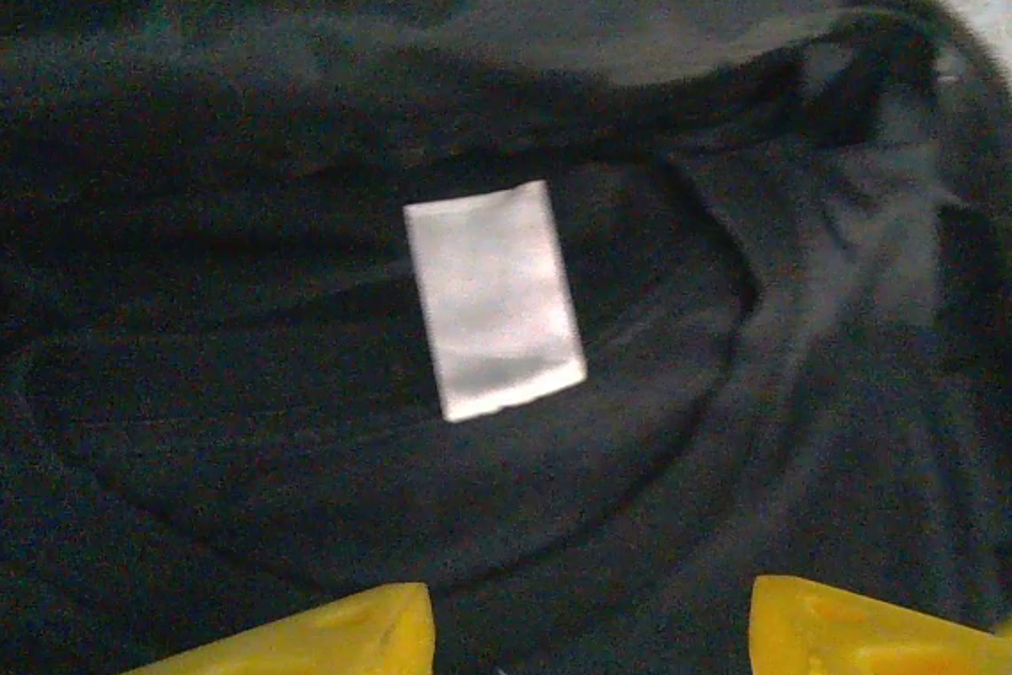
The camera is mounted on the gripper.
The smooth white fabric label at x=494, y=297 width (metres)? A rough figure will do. 0.03 metres
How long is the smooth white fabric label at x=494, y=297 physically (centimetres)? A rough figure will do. 5 centimetres
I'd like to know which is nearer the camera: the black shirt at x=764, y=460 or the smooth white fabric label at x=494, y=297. The smooth white fabric label
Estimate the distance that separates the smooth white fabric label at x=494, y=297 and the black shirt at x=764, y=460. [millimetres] 88 millimetres
